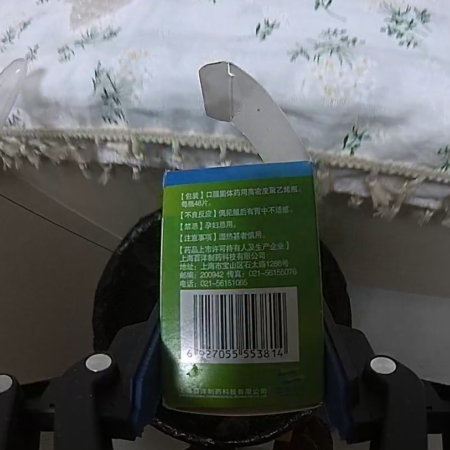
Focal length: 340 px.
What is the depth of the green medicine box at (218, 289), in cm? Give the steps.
True span ≈ 4.6 cm
Opposite edges: (160, 292), (321, 286)
Span in the image = √((321 − 160)² + (292 − 286)²) = 161 px
Depth = focal length × true span ÷ span in the image = 340 × 4.6 ÷ 161 = 9.7 cm
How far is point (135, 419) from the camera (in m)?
0.064
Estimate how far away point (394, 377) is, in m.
0.069
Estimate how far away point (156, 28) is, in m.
0.186
